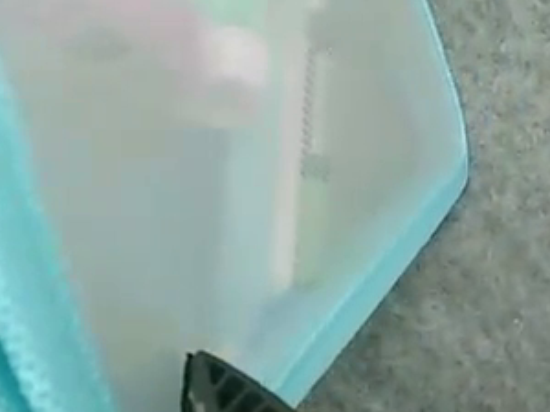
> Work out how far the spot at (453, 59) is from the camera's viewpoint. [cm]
28.1 centimeters
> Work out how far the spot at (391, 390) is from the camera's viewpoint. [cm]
24.9 centimeters
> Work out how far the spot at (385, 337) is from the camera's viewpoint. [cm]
25.2 centimeters
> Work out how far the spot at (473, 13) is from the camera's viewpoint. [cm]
28.7 centimeters
